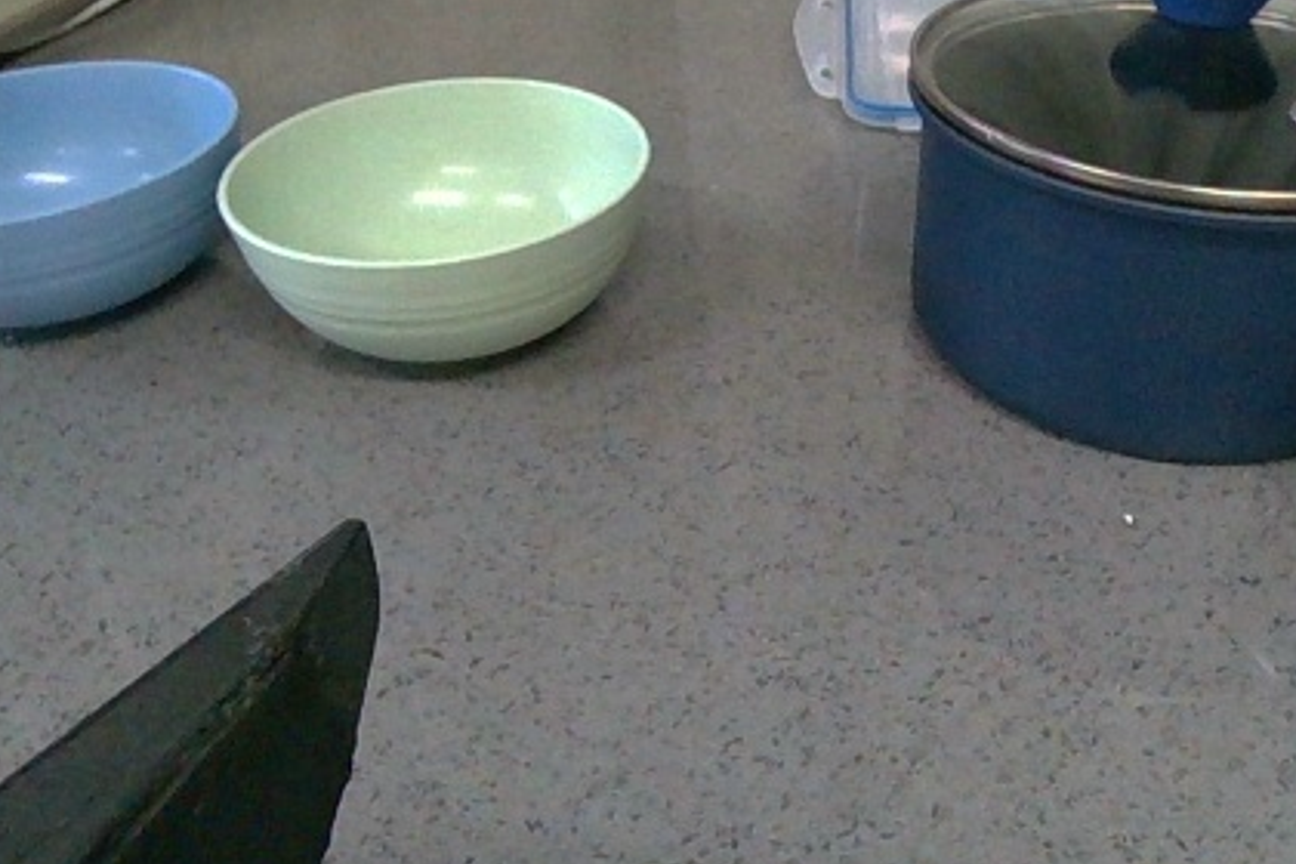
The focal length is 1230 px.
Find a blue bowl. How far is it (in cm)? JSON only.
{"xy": [81, 220], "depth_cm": 36.7}
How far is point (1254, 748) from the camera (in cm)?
26.5
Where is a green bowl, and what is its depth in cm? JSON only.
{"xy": [436, 220], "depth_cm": 44.2}
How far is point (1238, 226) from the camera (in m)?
0.30
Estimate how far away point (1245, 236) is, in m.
0.30
